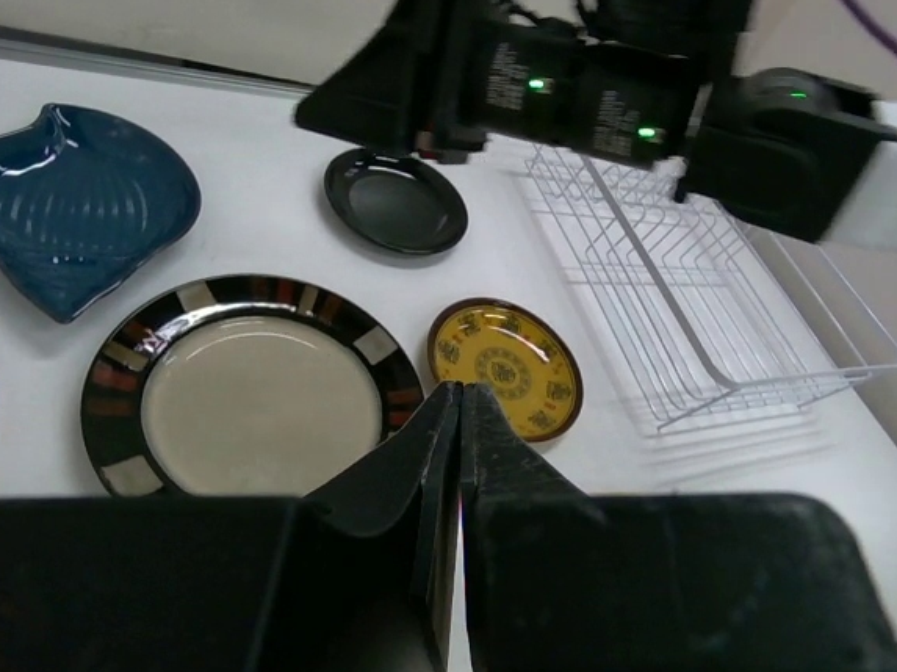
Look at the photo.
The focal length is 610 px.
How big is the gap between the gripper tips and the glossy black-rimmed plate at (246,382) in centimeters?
32.7 cm
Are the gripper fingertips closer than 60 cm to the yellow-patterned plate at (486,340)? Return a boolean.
true
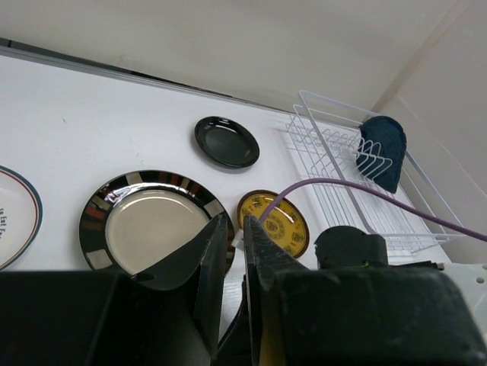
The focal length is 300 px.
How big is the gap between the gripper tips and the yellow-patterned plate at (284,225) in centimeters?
43.8 cm
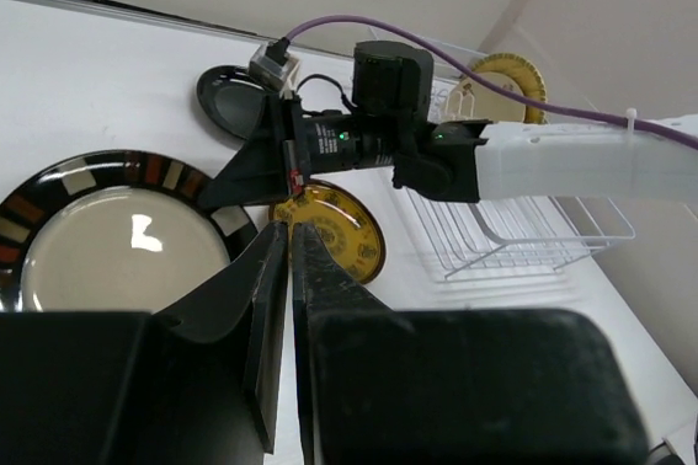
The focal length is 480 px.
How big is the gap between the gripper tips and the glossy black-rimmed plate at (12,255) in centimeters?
33.3 cm
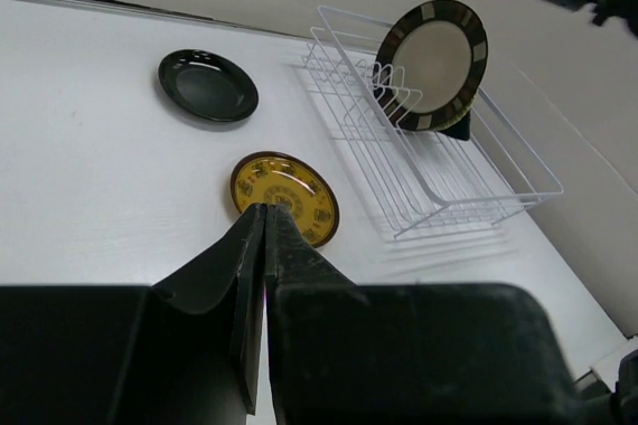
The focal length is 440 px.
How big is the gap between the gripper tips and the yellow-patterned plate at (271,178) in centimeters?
43.3 cm
